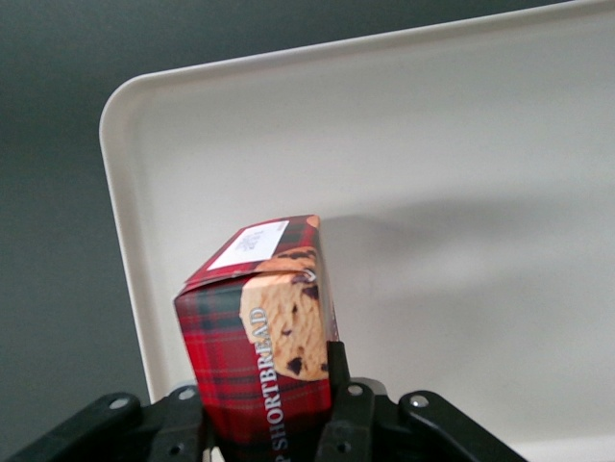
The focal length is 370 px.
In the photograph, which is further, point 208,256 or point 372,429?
point 208,256

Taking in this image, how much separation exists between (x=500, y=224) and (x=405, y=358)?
10.2 centimetres

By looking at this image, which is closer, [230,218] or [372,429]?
[372,429]

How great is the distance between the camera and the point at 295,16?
0.721 feet

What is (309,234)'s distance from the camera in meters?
0.13

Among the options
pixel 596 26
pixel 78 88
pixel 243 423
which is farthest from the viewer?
pixel 78 88

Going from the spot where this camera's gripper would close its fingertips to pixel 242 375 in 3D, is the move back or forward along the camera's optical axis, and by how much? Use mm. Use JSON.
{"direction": "back", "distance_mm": 68}

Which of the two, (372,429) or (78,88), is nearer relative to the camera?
(372,429)

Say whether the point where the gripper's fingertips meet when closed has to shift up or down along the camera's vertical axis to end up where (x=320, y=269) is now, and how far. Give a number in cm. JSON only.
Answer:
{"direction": "up", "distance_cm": 4.1}

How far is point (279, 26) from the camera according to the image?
0.725 feet

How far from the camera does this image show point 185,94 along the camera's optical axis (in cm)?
22.6

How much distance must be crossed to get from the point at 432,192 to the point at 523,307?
9.2 centimetres

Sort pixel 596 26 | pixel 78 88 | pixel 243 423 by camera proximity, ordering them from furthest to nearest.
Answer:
pixel 78 88 → pixel 596 26 → pixel 243 423

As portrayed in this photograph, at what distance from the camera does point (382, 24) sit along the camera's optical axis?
0.21 m

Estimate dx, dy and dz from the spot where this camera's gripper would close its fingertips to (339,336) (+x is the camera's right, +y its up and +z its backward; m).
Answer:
(0.031, -0.012, -0.075)

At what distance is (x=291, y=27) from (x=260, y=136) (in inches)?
2.60

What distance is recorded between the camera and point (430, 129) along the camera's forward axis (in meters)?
0.22

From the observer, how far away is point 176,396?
116mm

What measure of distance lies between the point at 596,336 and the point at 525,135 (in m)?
0.13

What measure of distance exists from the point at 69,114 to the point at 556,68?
29.8cm

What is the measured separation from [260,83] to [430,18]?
0.10 m

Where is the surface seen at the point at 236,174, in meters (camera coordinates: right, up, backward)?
(-0.045, 0.038, -0.230)

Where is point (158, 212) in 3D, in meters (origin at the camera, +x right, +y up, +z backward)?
(-0.096, 0.015, -0.234)

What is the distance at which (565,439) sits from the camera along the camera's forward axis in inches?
9.36

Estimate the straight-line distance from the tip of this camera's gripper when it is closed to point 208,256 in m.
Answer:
0.10

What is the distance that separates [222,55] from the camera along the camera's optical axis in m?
0.22

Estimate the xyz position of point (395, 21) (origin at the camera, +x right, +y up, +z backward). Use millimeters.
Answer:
(49, 123, -213)
